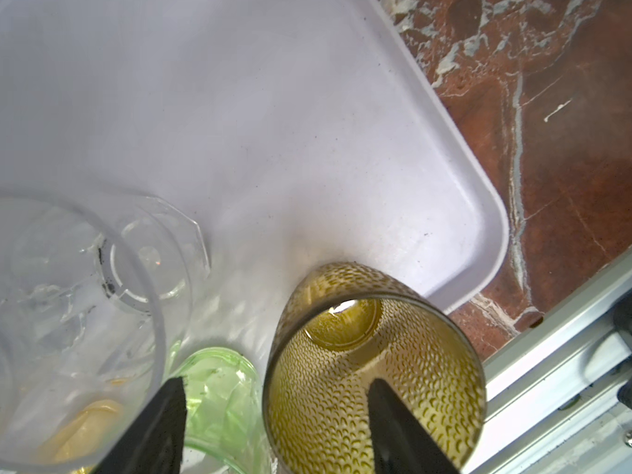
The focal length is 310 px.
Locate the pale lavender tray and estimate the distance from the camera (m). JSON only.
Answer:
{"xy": [173, 86], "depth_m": 0.157}

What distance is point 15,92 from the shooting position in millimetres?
149

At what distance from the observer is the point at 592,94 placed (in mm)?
181

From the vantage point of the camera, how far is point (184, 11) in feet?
0.495

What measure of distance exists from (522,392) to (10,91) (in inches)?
13.13

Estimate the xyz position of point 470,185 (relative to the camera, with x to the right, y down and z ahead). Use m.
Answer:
(0.081, -0.026, 0.177)

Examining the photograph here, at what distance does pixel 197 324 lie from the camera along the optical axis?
180 millimetres

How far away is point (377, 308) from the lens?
185 mm

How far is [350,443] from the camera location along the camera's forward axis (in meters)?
0.134

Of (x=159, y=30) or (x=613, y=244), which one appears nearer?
(x=159, y=30)

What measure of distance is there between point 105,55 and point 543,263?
265mm

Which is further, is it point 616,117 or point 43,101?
point 616,117

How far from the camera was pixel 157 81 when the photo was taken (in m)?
0.156

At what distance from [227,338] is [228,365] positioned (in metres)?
0.014

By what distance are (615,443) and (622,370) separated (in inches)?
1.65

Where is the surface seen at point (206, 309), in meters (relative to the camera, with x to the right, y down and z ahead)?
(-0.065, 0.040, 0.179)

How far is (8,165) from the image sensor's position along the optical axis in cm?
15.5
